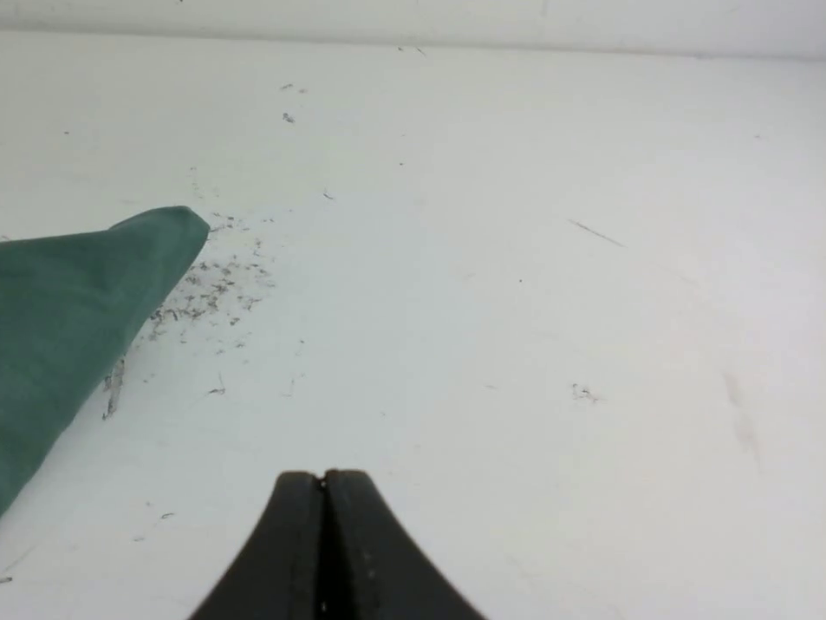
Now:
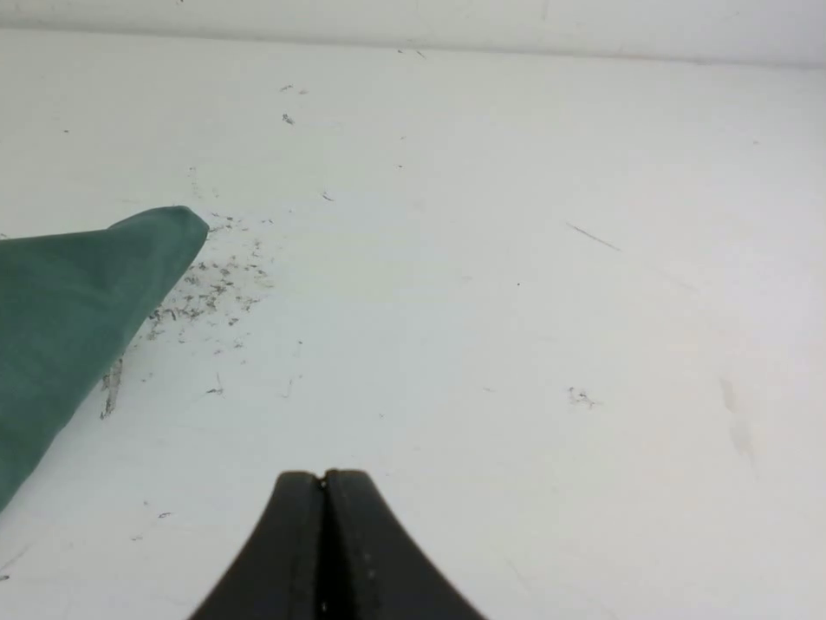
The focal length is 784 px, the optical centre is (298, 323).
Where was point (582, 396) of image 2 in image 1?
[584, 393]
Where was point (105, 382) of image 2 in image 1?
[107, 383]
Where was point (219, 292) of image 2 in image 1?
[221, 292]
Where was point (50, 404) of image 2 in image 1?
[52, 406]
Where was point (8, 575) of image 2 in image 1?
[11, 577]
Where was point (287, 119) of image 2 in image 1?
[287, 117]
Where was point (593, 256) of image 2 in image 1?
[595, 252]
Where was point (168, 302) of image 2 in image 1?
[169, 302]
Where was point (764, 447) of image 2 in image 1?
[768, 442]
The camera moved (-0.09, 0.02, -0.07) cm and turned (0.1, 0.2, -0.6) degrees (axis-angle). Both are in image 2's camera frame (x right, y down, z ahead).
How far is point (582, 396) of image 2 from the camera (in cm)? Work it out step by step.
Match in image 1: (584, 393)
Lens distortion: small
With the camera's turn undone = (584, 393) rotated by (-0.1, -0.2, 0.6) degrees = (580, 397)
Shift in x = 580 − 582 = -2 px, too small to triangulate
Depth ≈ 35.7 cm
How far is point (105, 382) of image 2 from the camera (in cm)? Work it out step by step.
Match in image 1: (107, 383)
Lens distortion: small
With the camera's turn undone = (107, 383) rotated by (-0.1, -0.2, 0.6) degrees = (103, 382)
Shift in x = 103 − 105 = -2 px, too small to triangulate
Depth ≈ 36.0 cm
